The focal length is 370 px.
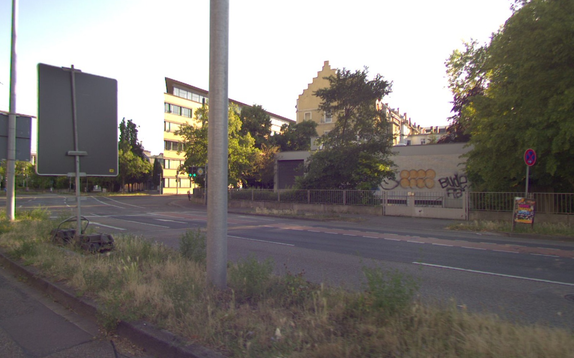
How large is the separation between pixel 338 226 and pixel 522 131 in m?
8.27

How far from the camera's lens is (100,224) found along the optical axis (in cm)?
1505

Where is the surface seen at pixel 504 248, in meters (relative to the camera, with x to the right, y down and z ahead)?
(5.57, 1.74, 9.96)

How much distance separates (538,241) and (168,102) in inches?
2615

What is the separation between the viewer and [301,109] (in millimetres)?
67222

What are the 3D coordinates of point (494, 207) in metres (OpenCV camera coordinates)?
(10.34, 1.36, 19.34)

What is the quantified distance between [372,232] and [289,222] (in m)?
5.50

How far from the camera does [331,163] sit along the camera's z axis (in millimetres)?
22213

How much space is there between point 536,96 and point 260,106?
33.9 m

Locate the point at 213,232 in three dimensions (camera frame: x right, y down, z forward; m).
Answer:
(-2.59, 1.82, 12.67)

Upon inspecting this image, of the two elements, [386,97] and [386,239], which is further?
[386,97]

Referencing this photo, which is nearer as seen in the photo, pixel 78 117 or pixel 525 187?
pixel 78 117

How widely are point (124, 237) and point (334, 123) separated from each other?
1778 centimetres

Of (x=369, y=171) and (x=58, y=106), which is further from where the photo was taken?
(x=369, y=171)

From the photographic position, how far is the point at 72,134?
672 centimetres

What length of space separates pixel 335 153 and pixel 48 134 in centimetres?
1855

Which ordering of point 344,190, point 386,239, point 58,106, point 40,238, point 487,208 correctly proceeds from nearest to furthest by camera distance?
1. point 58,106
2. point 40,238
3. point 386,239
4. point 487,208
5. point 344,190

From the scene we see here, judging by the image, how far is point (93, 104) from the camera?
23.0ft

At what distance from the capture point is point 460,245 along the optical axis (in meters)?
10.4

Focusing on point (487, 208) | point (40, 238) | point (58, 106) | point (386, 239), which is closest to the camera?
point (58, 106)

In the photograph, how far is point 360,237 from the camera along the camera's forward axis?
39.7 feet

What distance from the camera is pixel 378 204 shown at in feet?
68.2

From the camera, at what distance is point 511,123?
614 inches
